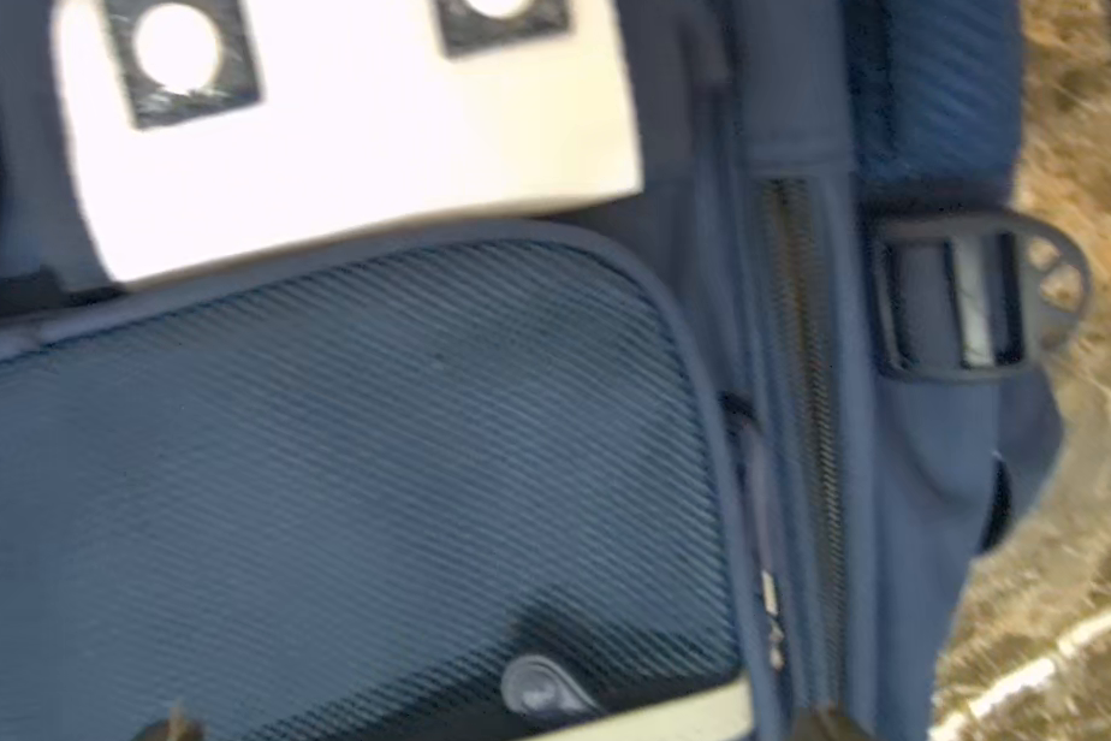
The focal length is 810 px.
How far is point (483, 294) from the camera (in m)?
0.154
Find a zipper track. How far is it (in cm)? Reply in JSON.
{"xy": [802, 290], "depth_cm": 15.9}
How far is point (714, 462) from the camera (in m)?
0.156
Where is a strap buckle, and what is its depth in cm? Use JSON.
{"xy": [978, 280], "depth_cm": 15.4}
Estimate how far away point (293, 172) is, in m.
0.153
